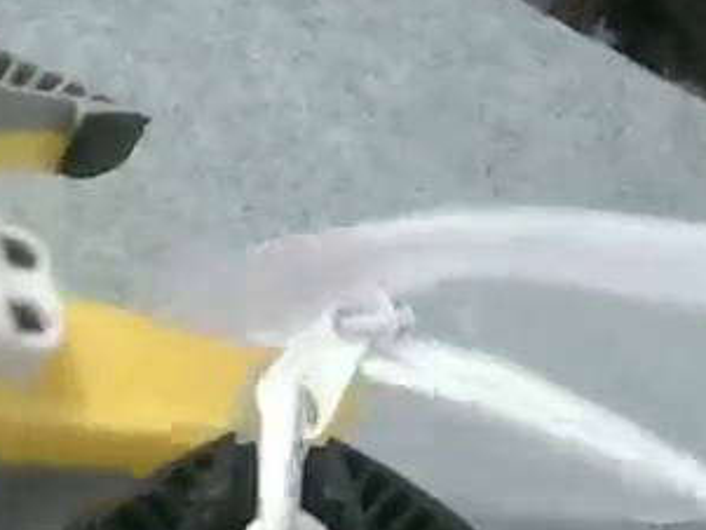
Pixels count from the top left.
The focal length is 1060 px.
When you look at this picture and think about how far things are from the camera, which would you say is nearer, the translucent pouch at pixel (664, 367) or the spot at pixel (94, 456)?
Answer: the spot at pixel (94, 456)
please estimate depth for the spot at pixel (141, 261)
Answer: 39.9 centimeters
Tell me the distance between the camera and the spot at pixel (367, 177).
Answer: 43.3 centimeters
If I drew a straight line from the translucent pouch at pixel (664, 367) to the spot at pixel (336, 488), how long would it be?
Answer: 31.1 centimeters
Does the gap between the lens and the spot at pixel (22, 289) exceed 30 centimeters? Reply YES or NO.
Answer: NO
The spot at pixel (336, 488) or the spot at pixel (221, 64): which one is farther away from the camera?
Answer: the spot at pixel (221, 64)
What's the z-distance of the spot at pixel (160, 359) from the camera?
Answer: 13.4 centimeters
